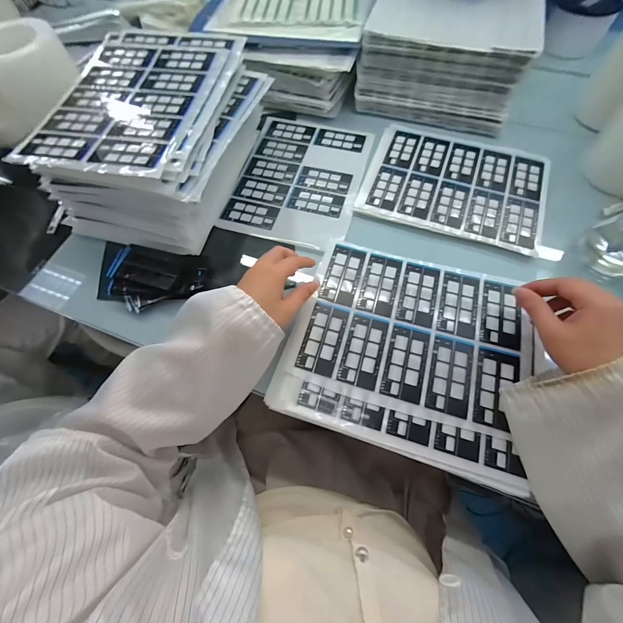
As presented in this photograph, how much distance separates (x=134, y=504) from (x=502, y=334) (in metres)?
0.426

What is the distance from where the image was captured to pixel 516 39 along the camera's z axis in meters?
0.445

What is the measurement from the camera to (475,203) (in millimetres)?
450

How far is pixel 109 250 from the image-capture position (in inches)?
17.64

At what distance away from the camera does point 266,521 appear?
0.317m

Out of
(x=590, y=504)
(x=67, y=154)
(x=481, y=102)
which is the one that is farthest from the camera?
(x=481, y=102)

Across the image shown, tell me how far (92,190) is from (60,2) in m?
0.788

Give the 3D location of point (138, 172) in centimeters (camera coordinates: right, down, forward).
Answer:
(-20.3, -16.3, 34.3)

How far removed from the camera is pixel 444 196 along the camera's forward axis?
45.7 centimetres

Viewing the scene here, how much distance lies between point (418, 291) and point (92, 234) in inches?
19.19

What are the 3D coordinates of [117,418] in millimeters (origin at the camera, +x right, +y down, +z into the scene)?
(-179, 98, 271)

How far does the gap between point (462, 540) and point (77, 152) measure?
2.159ft

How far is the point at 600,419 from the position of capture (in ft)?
0.832

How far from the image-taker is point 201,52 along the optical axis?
444 millimetres

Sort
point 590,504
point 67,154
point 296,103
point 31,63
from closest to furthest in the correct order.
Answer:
point 590,504, point 67,154, point 31,63, point 296,103

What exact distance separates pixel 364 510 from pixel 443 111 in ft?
2.109

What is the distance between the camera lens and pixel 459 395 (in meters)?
0.327

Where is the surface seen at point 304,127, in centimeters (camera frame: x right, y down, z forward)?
(-1.3, -34.3, 54.5)

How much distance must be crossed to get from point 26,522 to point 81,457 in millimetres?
66

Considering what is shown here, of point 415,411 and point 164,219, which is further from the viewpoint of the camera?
point 164,219

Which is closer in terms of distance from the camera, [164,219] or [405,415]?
[405,415]

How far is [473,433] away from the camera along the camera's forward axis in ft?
1.023

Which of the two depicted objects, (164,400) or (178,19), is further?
(178,19)
